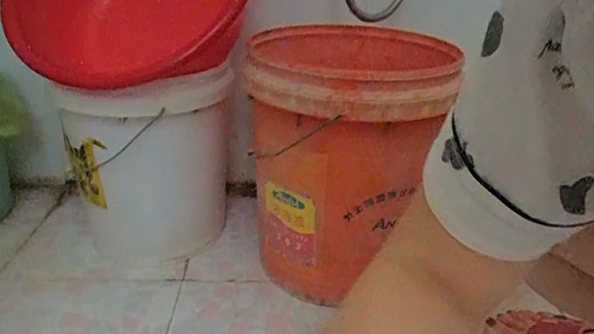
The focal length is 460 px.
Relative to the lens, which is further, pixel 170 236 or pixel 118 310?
pixel 170 236

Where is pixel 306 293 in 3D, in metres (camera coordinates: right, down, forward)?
(0.014, 0.194, 0.710)

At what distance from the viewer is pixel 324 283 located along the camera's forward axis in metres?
0.69

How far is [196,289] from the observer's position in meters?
0.73

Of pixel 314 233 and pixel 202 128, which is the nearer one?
pixel 314 233

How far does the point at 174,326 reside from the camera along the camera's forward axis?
0.66 metres

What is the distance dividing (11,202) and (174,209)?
35.7cm

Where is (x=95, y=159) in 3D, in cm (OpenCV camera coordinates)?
(-29.1, -1.1, 66.9)

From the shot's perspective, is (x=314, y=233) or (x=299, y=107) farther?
(x=314, y=233)

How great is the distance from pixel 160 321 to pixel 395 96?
0.46 metres

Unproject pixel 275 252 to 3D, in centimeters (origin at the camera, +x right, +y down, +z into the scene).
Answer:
(-3.3, 13.3, 71.9)

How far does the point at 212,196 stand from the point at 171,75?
0.34 metres

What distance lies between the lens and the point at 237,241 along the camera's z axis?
0.85 m

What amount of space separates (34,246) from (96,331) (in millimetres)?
244

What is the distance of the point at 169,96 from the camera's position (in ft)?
2.05

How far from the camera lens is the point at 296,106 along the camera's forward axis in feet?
1.81

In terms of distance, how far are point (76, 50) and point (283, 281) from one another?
0.44 m

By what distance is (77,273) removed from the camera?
74.8 cm

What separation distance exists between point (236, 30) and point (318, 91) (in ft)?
0.71

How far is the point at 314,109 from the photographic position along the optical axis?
1.797 feet

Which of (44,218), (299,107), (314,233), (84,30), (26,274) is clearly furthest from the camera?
(44,218)

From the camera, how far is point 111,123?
24.44 inches

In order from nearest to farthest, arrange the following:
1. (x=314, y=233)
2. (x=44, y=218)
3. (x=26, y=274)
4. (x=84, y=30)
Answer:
(x=84, y=30) < (x=314, y=233) < (x=26, y=274) < (x=44, y=218)
